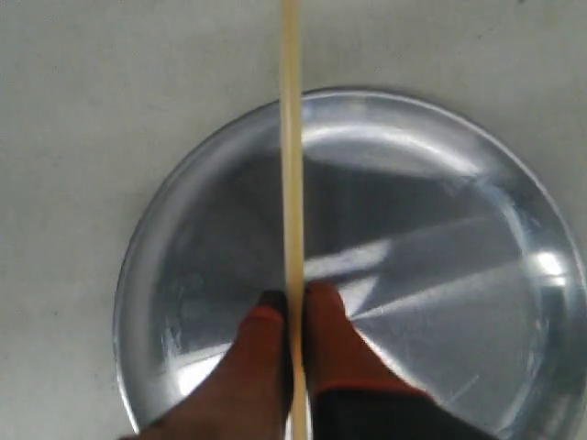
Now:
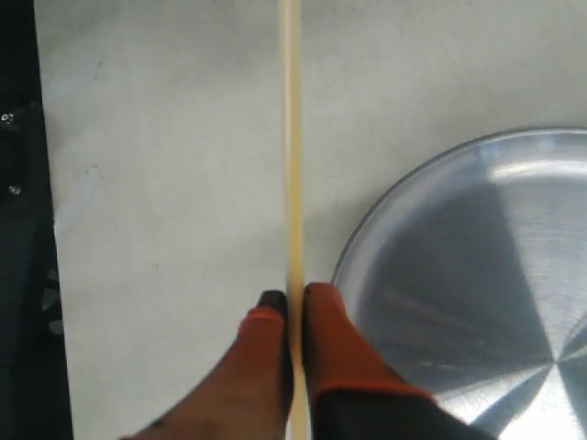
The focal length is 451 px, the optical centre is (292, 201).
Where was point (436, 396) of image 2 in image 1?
hidden
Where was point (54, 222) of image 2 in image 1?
out of view
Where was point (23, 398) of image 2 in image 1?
out of view
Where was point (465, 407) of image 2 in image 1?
hidden
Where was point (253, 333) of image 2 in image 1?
on the gripper
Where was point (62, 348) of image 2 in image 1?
out of view
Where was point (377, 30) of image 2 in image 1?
out of view
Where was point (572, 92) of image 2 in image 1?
[393, 55]
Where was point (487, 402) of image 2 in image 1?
hidden
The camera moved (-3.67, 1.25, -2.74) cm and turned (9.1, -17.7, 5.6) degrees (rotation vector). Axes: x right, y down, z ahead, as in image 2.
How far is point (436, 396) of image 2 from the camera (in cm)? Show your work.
Same point in image 1: hidden, so can't triangulate
Depth ≈ 26.8 cm
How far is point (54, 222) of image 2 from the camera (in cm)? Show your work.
Same point in image 1: out of view, so can't triangulate
Depth ≈ 40.6 cm
